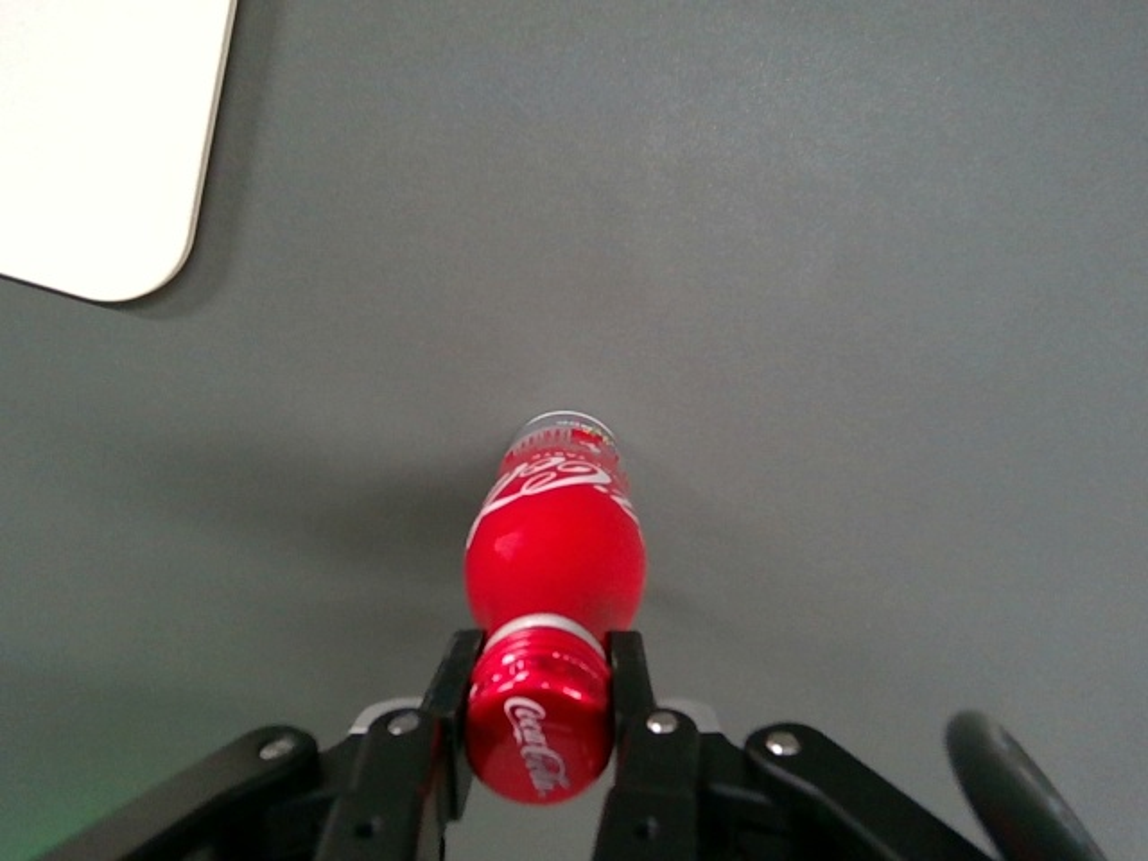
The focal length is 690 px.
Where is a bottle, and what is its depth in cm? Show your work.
Pixel: (556, 551)
Edge pixels: (470, 607), (637, 607)
Size in pixels = 637 - 470 = 167 px
Actual size: about 4.0 cm
Depth = focal length * actual size / size in pixels = 690 * 4.0 / 167 = 16.5 cm
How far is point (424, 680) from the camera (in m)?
0.319
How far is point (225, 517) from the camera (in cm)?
29.7
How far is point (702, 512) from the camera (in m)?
0.304
